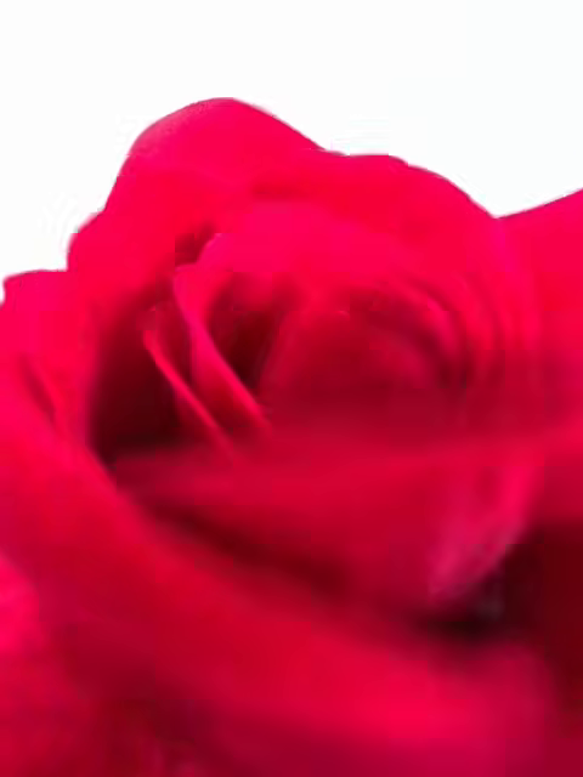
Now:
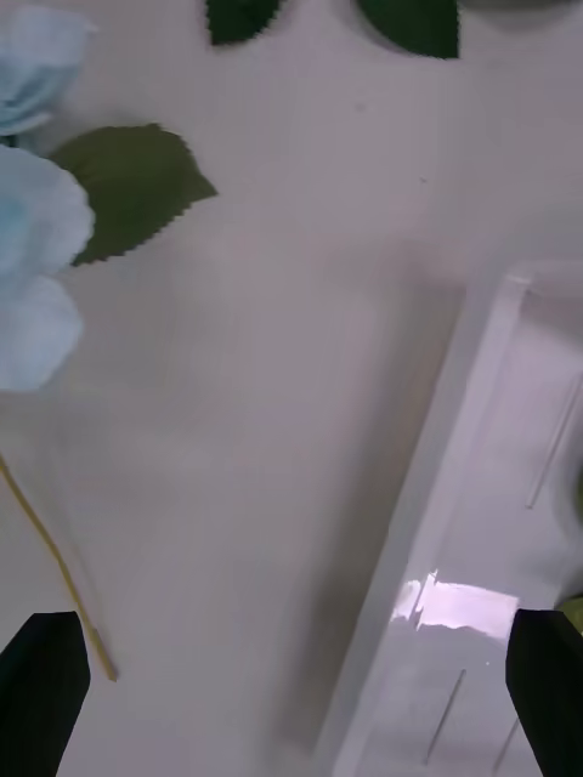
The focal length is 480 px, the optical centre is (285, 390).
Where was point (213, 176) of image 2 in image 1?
out of view
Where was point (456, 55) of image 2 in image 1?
out of view
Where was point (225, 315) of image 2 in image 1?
out of view
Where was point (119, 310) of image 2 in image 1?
out of view
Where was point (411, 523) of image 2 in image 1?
out of view
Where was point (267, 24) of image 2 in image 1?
out of view
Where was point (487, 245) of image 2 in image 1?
out of view
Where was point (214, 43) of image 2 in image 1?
out of view
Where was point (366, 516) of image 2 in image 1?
out of view
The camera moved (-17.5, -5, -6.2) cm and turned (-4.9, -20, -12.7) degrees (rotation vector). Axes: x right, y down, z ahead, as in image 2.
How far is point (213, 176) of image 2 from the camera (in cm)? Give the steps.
In image 1: out of view, so can't triangulate
Depth by eye ≈ 20.1 cm
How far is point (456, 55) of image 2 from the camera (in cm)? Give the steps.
In image 1: out of view, so can't triangulate
Depth by eye ≈ 19.5 cm
